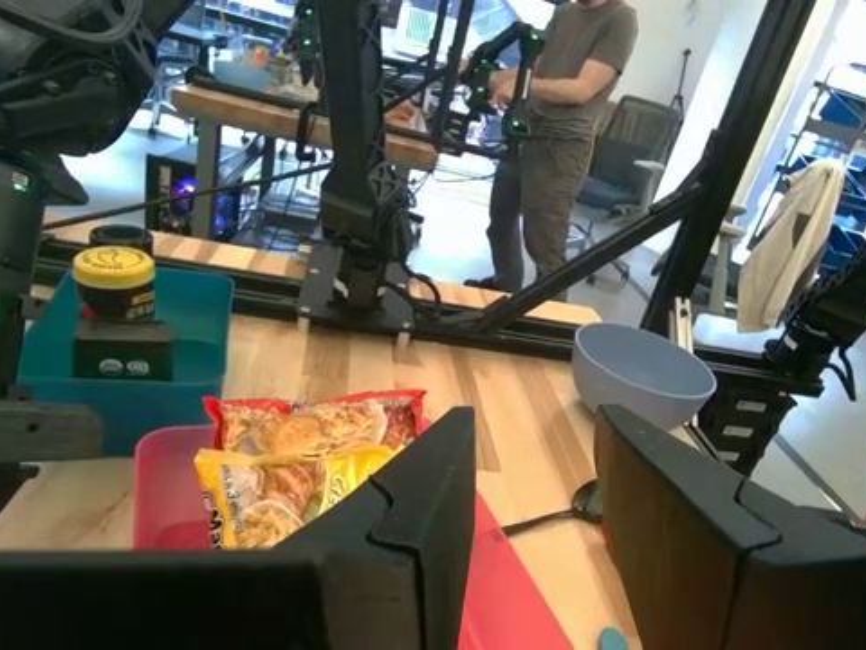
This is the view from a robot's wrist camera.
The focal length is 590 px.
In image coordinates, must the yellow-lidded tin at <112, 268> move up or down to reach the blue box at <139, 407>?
down
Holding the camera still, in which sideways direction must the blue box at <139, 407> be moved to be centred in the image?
right
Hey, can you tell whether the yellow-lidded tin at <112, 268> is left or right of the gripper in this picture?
left
